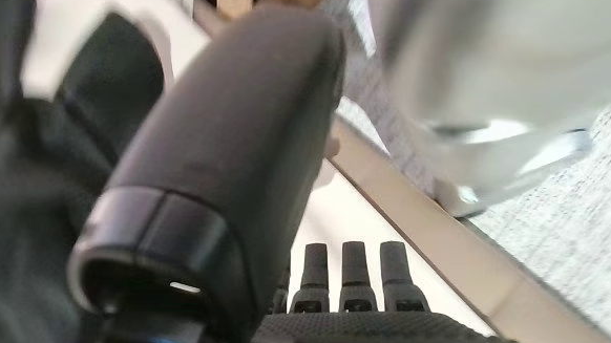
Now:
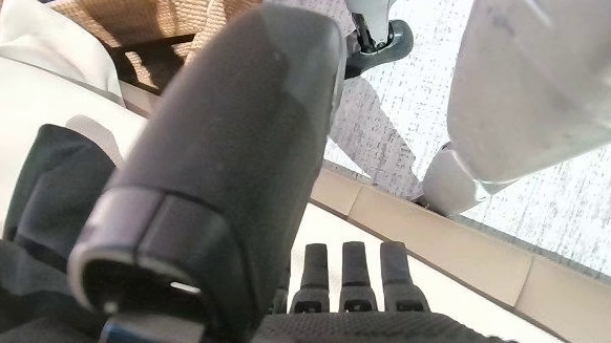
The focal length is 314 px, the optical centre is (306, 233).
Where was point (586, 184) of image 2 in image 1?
out of view
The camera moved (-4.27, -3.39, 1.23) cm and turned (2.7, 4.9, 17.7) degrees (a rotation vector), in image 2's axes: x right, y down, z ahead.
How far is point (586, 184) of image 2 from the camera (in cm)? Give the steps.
Same point in image 1: out of view, so can't triangulate
Depth ≈ 50.9 cm
